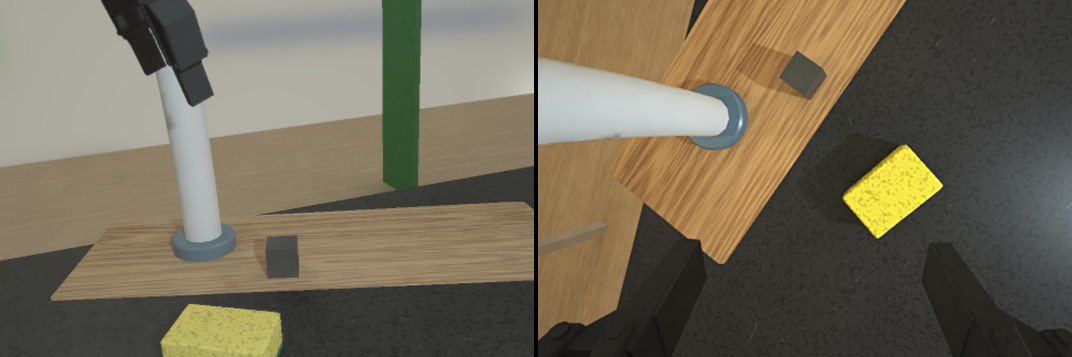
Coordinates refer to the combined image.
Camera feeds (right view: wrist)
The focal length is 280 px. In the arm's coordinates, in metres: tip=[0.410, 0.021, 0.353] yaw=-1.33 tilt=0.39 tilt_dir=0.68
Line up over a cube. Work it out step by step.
Cube: at (803, 75)
Going straight down, the gripper lands at: (849, 180)
Offset right in the picture ≈ -0.056 m
Offset up in the picture ≈ 0.127 m
Picture right, in the arm's axes = (cos(yaw), sin(yaw)) = (cos(-1.33), sin(-1.33)) = (0.238, -0.971)
Picture up, in the arm's axes = (-sin(yaw), cos(yaw)) = (0.971, 0.238)
Move = offset right * picture right + offset up * picture up = -0.056 * (0.238, -0.971) + 0.127 * (0.971, 0.238) = (0.110, 0.085) m
Goal = tip + move = (0.410, 0.021) + (0.110, 0.085) = (0.520, 0.106) m
Distance to move = sqrt(0.110^2 + 0.085^2) = 0.139 m
Lined up before moving (within 0.02 m)? 0.139 >= 0.02, so no
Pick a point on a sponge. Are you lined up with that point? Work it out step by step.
Sponge: at (891, 191)
Going straight down, the gripper lands at: (849, 180)
Offset right in the picture ≈ 0.049 m
Offset up in the picture ≈ -0.005 m
Picture right, in the arm's axes = (cos(yaw), sin(yaw)) = (cos(-1.33), sin(-1.33)) = (0.238, -0.971)
Picture up, in the arm's axes = (-sin(yaw), cos(yaw)) = (0.971, 0.238)
Move = offset right * picture right + offset up * picture up = 0.049 * (0.238, -0.971) + (-0.005) * (0.971, 0.238) = (0.007, -0.049) m
Goal = tip + move = (0.410, 0.021) + (0.007, -0.049) = (0.417, -0.028) m
Distance to move = sqrt(0.007^2 + (-0.049)^2) = 0.049 m
Lined up (within 0.02 m)? 0.049 >= 0.02, so no
